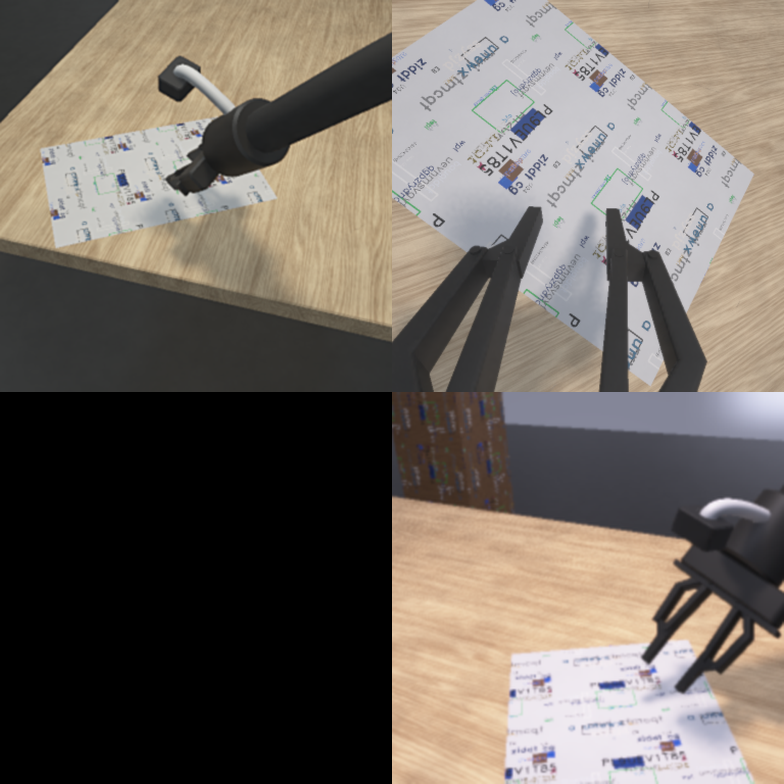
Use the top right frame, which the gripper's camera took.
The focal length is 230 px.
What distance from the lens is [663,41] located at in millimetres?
237

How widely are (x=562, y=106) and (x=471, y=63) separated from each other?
0.078 m

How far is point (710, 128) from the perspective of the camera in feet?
0.741

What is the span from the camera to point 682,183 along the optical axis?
20.5 cm

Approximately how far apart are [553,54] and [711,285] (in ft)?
0.795

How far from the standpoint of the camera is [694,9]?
10.13 inches

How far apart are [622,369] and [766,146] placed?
26.9cm

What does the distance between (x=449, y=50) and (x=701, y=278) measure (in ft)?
0.906

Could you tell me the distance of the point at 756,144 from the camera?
234mm

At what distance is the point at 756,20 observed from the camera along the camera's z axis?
0.276m

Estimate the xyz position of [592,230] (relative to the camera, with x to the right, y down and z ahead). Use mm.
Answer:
(4, 27, 180)

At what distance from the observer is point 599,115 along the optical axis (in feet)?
0.664

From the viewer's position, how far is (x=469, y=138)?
17.6cm

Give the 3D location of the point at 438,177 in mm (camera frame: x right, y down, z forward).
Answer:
(-104, -13, 166)

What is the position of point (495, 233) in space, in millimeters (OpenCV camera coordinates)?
(-65, 26, 165)

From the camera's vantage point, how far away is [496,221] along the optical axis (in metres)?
0.167
